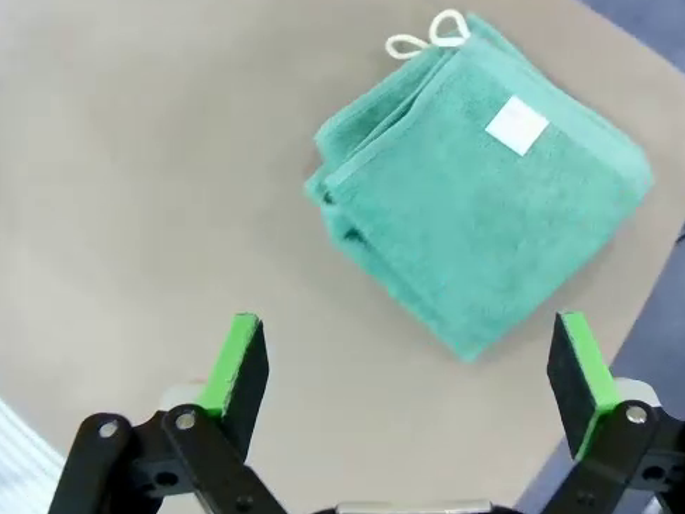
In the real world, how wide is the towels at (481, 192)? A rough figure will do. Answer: 0.19m
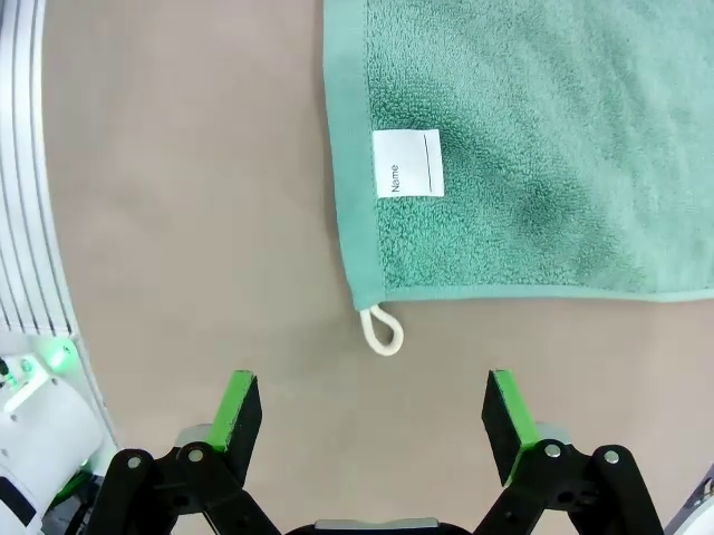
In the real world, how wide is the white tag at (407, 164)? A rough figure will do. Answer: 0.03m
